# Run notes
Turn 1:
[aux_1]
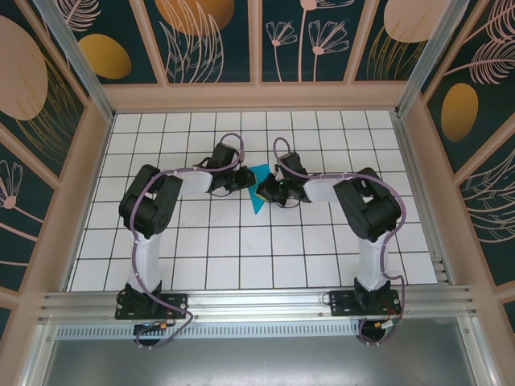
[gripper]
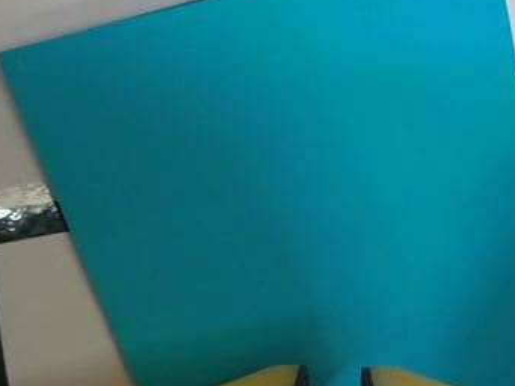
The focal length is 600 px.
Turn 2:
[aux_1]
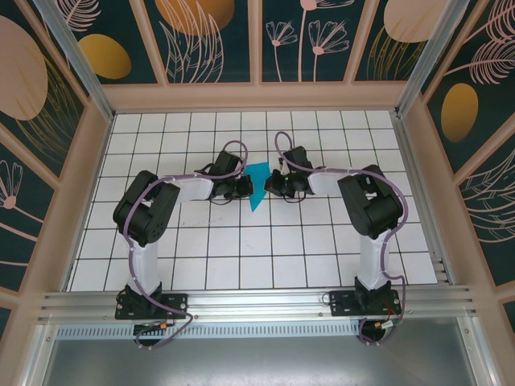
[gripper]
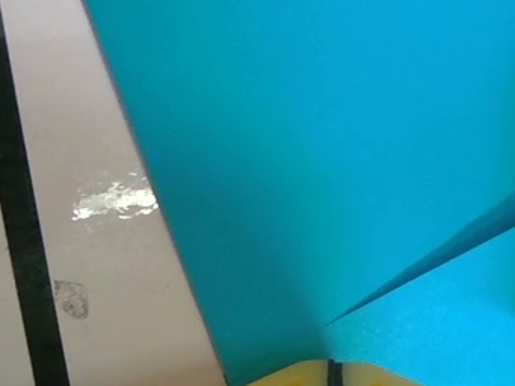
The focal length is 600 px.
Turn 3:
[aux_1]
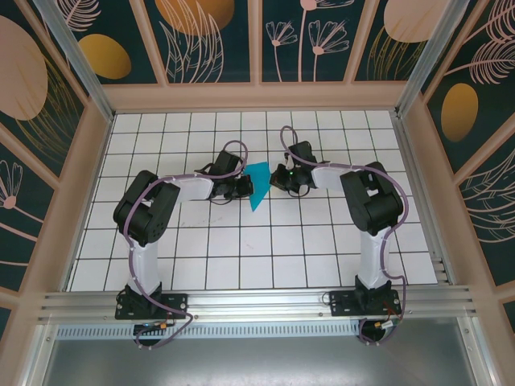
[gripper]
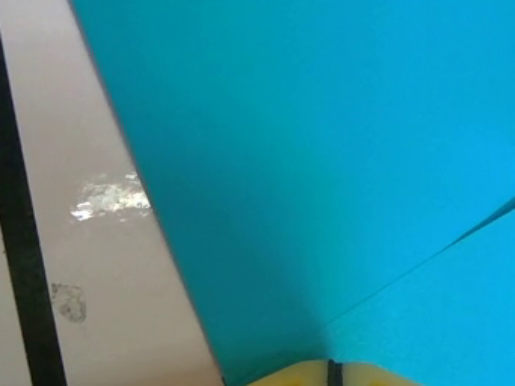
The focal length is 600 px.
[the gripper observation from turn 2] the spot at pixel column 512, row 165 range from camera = 4.4 inches
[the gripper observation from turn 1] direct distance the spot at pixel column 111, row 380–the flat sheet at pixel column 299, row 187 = 1.5 inches
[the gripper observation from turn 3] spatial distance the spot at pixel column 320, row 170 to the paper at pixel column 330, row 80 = 0.6 inches
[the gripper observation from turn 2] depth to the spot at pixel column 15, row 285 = 3.0 inches
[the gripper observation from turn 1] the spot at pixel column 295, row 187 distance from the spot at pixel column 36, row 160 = 1.5 inches
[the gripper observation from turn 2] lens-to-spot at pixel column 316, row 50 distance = 3.6 inches
